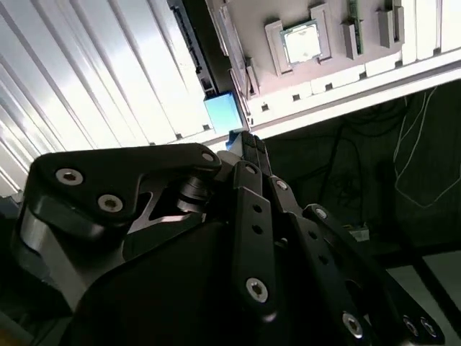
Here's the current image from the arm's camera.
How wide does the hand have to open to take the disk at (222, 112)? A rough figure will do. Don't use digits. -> two centimetres
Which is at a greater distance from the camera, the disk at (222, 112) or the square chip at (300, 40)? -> the square chip
